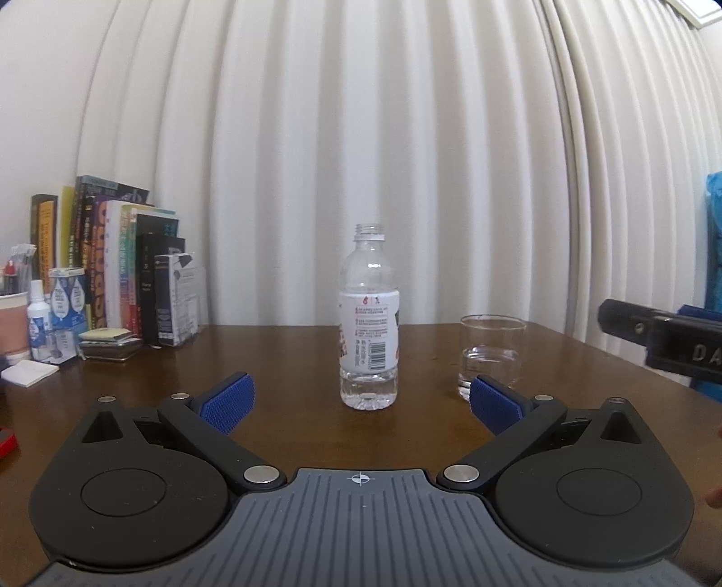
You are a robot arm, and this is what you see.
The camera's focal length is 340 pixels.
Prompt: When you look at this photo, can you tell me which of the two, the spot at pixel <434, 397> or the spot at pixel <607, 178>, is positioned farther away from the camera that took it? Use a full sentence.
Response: Of the two, the spot at pixel <434, 397> and the spot at pixel <607, 178>, the farther is the spot at pixel <607, 178>.

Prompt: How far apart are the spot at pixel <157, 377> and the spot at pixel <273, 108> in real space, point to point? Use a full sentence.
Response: The straight-line distance between the spot at pixel <157, 377> and the spot at pixel <273, 108> is 58.7 cm.

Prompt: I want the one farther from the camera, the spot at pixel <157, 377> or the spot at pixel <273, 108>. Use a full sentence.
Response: When the spot at pixel <157, 377> and the spot at pixel <273, 108> are compared by camera distance, the farther is the spot at pixel <273, 108>.

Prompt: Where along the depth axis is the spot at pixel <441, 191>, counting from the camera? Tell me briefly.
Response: The spot at pixel <441, 191> sits 71.6 cm from the camera.

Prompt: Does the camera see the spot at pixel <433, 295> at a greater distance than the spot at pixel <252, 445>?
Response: yes

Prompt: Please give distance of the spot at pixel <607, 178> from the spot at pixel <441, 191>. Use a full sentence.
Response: The distance of the spot at pixel <607, 178> from the spot at pixel <441, 191> is about 44.3 cm.

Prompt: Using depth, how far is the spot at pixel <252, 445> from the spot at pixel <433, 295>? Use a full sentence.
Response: The segment joining the spot at pixel <252, 445> and the spot at pixel <433, 295> has a length of 57.9 cm.

